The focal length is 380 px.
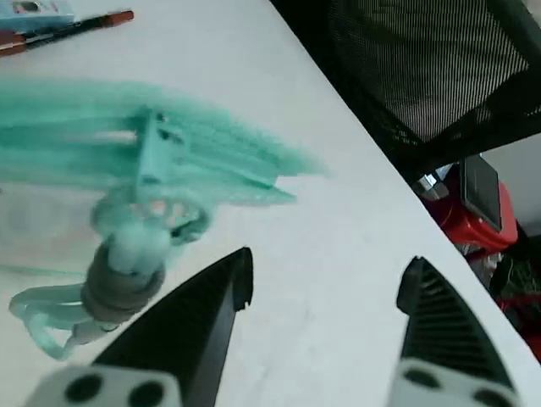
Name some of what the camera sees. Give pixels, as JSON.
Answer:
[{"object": "pouch", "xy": [168, 148]}, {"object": "bead", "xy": [118, 285]}]

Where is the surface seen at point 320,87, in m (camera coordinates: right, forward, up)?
(0.063, 0.483, 0.146)

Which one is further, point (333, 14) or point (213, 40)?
point (333, 14)

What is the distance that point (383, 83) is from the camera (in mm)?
666

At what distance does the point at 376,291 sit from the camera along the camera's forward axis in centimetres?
40.4

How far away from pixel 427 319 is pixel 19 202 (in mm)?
260

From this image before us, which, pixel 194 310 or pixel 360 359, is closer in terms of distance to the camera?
pixel 194 310

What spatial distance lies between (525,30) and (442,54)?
0.444ft

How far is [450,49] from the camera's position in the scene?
1.830ft

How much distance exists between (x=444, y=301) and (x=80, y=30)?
0.345 meters

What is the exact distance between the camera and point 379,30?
61.6cm

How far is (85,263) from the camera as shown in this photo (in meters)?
0.262

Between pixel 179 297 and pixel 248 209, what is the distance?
0.249 meters

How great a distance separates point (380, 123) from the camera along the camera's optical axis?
2.341 ft

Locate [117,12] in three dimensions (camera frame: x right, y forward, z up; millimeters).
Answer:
(-136, 343, 170)

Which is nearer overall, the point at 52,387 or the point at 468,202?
the point at 52,387

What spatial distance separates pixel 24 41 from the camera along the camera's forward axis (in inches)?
11.36

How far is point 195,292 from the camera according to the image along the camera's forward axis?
107 millimetres
